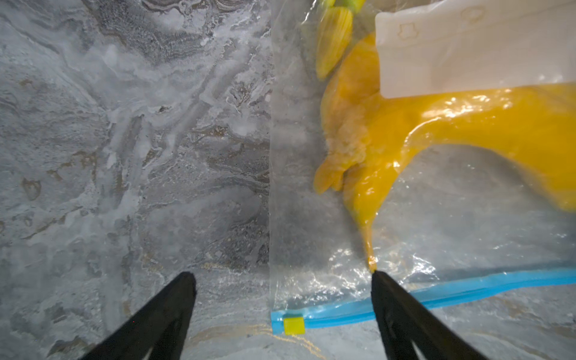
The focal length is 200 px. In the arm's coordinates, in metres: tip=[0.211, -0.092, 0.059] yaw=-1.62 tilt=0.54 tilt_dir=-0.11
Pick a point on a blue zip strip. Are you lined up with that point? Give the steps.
Blue zip strip: pixel (451, 293)
Going straight down, the gripper lands at: (281, 249)
Gap right in the picture ~ 0.121 m
Gap up in the picture ~ -0.030 m
Picture right, in the arm's axes = (cos(yaw), sin(yaw)) = (cos(-1.62), sin(-1.62)) = (-0.049, -0.999)
Picture up, in the arm's axes = (-sin(yaw), cos(yaw)) = (0.999, -0.049)
Move = gap right * picture right + gap up * picture up = 0.121 * (-0.049, -0.999) + (-0.030) * (0.999, -0.049) = (-0.036, -0.119) m
Goal = tip + move = (0.211, -0.092) + (-0.036, -0.119) = (0.175, -0.211) m
Distance to move = sqrt((-0.036)**2 + (-0.119)**2) = 0.124 m
Lined up (within 0.02 m)? 0.124 >= 0.02, so no
